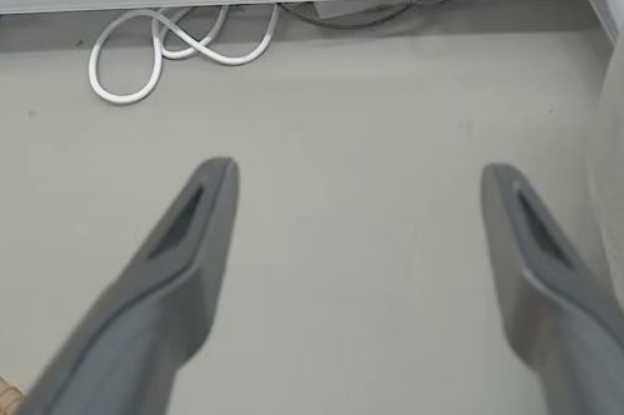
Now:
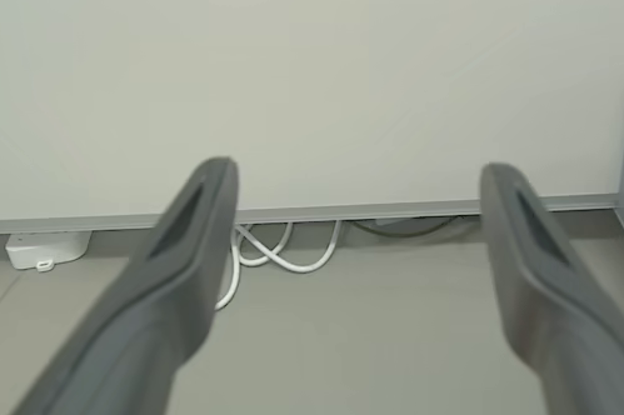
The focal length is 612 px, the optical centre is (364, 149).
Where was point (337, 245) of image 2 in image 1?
[273, 36]
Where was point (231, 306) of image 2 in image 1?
[151, 101]
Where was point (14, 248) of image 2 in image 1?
out of view
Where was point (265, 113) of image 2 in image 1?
out of view
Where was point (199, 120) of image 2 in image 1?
out of view
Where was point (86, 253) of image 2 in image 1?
out of view
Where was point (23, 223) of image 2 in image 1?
out of view
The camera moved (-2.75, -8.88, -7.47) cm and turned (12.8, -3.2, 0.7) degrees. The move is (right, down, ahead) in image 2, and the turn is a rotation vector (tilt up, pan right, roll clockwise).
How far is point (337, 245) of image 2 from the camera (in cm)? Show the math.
Match in image 1: (273, 36)
Lens distortion: small
With the camera's turn undone = (273, 36) rotated by (-12.8, 3.2, -0.7) degrees = (308, 175)
Shift in y = 175 - 245 = -70 px
Pixels from centre = 175 - 149 = 26 px
Depth = (focal length * move down - pixels from centre * move ahead) / shift = (612 * (-8.88) - 26 * (-7.47)) / (-70) = (-5434.56 - (-194.22)) / (-70) = -5240.34 / (-70) = 74.9 cm
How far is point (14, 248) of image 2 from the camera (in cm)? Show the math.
Match in image 1: out of view, so can't triangulate
Depth by eye ~ 77.2 cm
